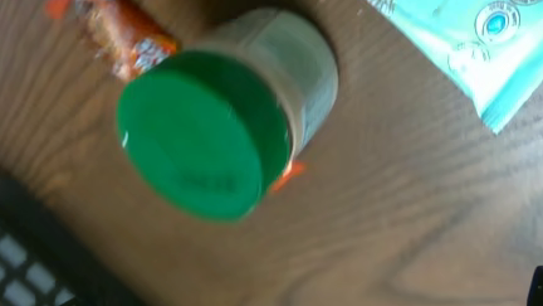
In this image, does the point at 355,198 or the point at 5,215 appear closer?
the point at 355,198

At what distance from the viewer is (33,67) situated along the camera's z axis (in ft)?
1.053

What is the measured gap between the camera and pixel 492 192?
196mm

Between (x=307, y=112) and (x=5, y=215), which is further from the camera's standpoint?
(x=5, y=215)

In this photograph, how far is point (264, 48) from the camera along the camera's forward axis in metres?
0.169

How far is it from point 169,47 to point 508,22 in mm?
177

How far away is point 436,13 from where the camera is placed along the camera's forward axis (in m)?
0.138

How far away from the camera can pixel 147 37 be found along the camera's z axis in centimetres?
24.1

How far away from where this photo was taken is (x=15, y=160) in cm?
41.6

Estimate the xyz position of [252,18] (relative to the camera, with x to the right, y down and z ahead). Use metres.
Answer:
(-0.008, -0.062, 0.191)

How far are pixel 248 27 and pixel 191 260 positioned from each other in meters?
0.246

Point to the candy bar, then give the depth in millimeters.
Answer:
(117, 27), 243 millimeters

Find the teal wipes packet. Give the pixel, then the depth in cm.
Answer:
[468,1], 13.3 cm

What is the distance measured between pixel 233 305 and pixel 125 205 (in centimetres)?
13.1

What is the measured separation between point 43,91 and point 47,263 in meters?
0.181

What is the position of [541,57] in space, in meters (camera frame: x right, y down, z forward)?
(0.094, -0.034, 0.134)

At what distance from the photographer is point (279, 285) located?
1.067 feet

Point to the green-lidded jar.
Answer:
(230,127)

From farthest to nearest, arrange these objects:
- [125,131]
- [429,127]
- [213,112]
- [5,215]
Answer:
1. [5,215]
2. [429,127]
3. [125,131]
4. [213,112]

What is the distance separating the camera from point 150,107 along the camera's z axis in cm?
15.9
